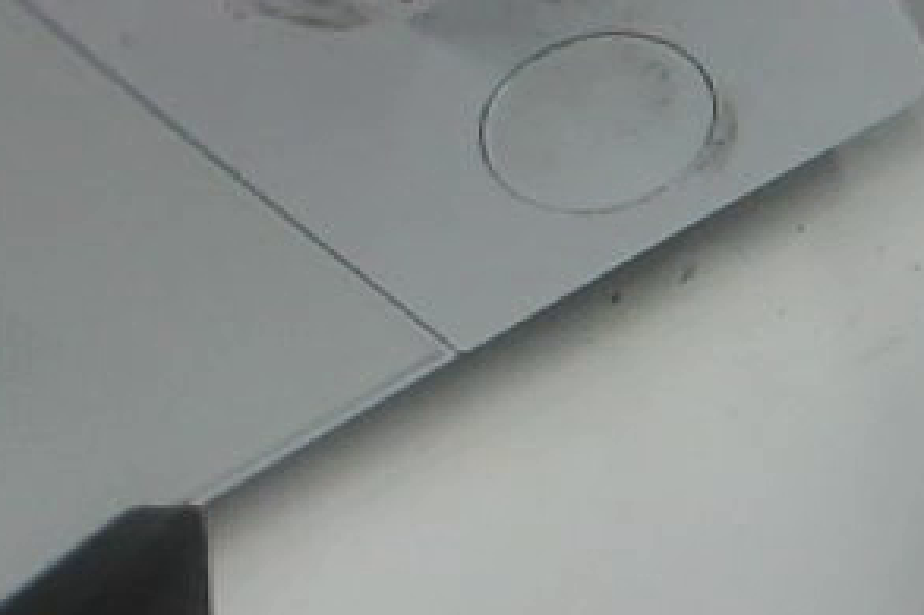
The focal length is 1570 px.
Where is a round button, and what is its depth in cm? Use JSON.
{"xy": [603, 115], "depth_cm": 23.4}
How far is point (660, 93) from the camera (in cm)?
23.3
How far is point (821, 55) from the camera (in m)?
0.23
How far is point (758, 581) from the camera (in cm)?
23.2
